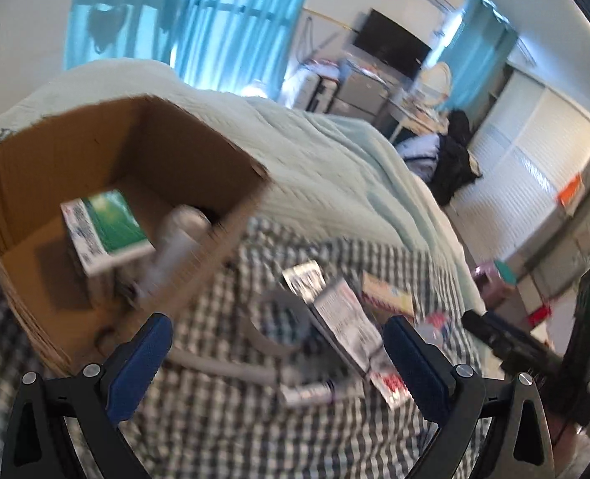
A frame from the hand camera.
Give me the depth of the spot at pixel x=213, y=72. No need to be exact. About 191 centimetres.
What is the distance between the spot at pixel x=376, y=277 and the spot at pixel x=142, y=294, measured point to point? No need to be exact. About 37 centimetres.
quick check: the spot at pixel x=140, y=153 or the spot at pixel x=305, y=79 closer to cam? The spot at pixel x=140, y=153.
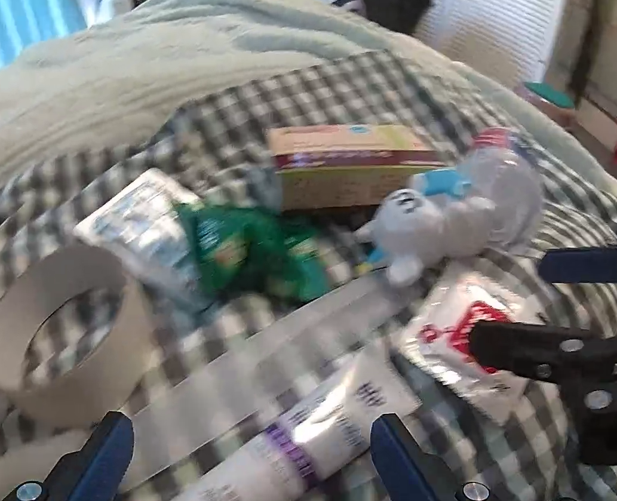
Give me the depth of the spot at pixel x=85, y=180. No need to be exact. About 23 centimetres.
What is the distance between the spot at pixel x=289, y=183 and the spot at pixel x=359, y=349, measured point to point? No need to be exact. About 10 centimetres.
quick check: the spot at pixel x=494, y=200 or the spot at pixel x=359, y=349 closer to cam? The spot at pixel x=359, y=349.
